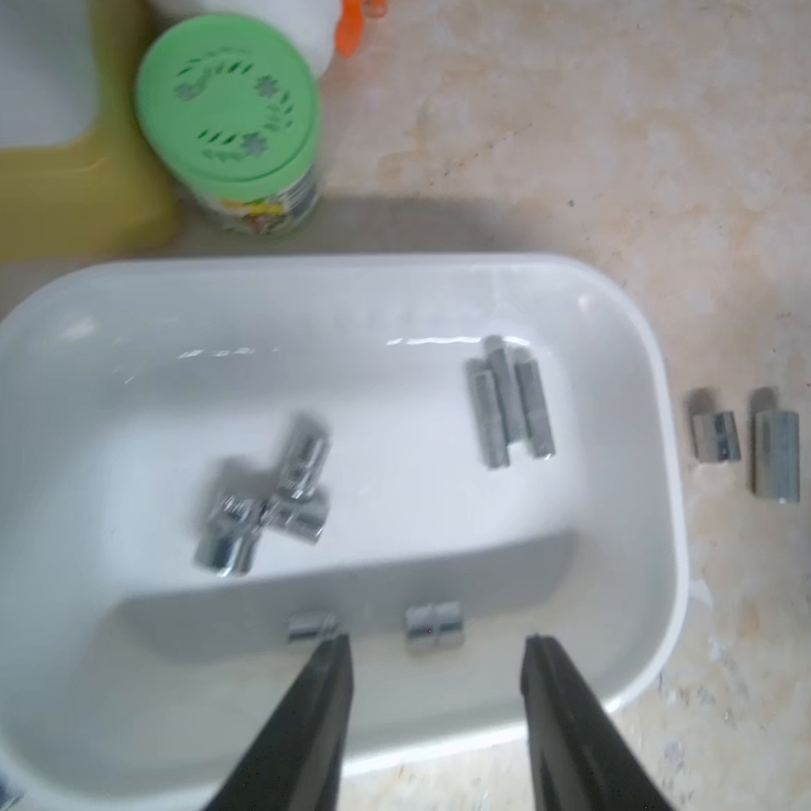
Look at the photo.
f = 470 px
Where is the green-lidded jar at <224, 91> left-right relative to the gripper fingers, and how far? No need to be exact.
left: 0.09 meters
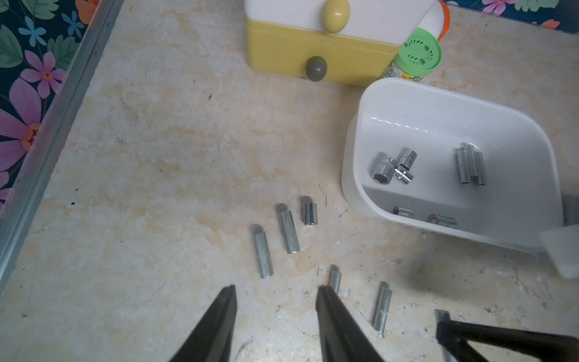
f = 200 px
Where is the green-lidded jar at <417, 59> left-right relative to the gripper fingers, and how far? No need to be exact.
right: 0.19 meters
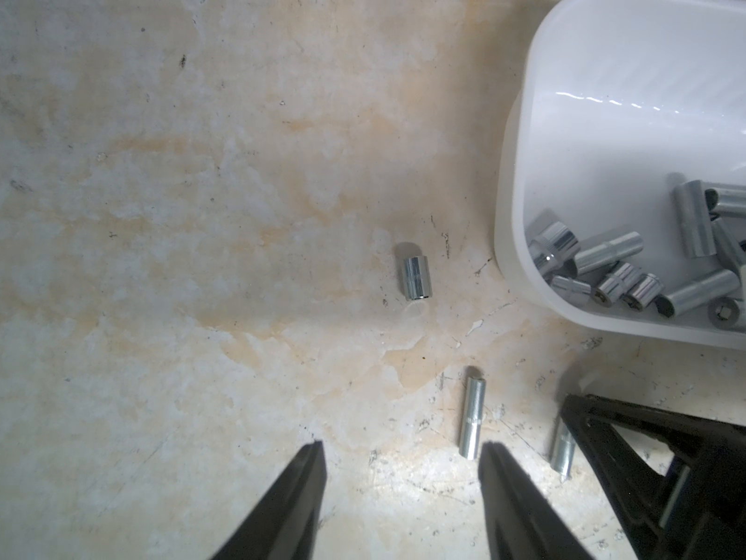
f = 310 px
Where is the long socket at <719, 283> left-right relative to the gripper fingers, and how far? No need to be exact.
right: 0.20 meters
